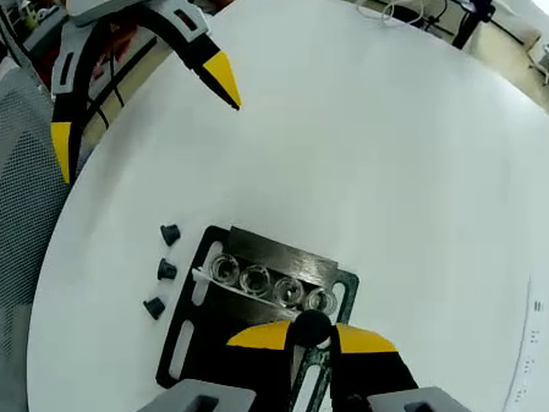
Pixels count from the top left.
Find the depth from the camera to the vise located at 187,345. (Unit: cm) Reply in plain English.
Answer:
Its depth is about 18.3 cm.
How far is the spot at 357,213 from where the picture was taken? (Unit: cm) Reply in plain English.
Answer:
It's roughly 23.0 cm from the lens.
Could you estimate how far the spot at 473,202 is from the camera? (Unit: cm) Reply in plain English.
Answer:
The spot at 473,202 sits about 23.8 cm away.
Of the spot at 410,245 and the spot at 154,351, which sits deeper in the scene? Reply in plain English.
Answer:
The spot at 410,245 is farther.
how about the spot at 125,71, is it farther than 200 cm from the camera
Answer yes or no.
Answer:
no
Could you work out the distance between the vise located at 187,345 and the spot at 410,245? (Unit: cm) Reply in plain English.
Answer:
About 21.8 cm apart.
